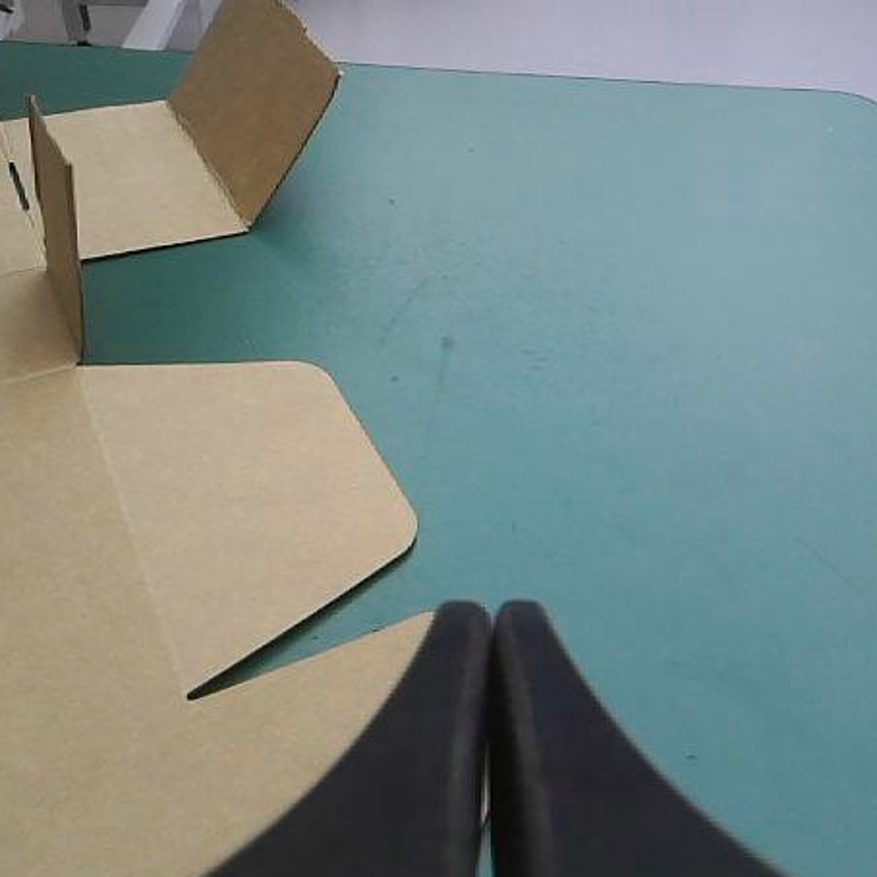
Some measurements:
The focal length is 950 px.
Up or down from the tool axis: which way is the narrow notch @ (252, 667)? down
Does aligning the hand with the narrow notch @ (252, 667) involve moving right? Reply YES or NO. NO.
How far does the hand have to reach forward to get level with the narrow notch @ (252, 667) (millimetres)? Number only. 160
